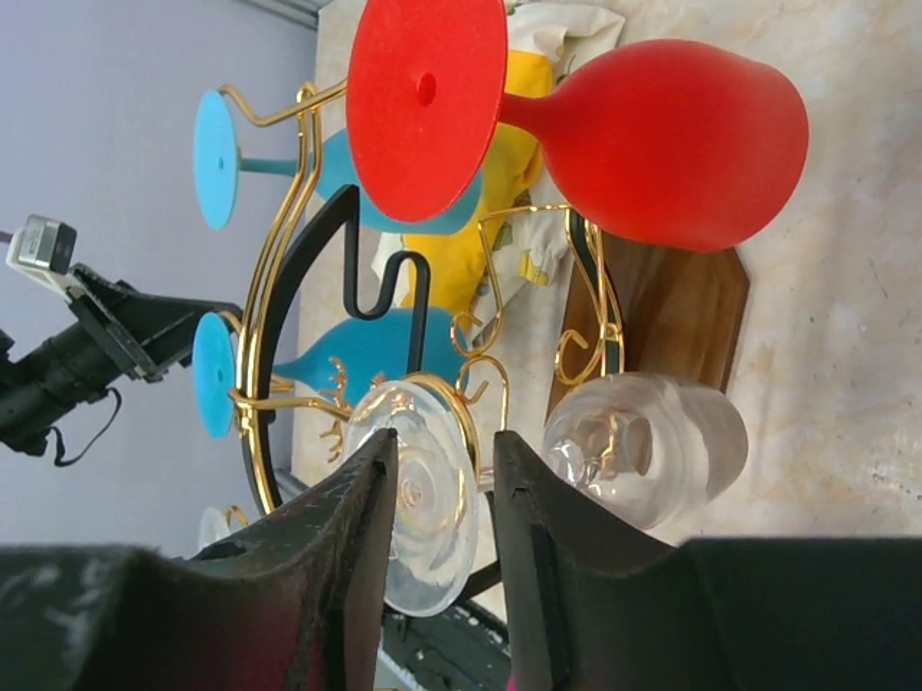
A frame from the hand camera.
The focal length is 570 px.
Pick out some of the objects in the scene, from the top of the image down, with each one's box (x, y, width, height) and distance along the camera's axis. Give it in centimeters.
1. yellow and white cloth: [372, 0, 252, 325], 40.5 cm
2. brown wooden board: [562, 235, 187, 155], 38.7 cm
3. clear wine glass: [542, 373, 206, 164], 22.6 cm

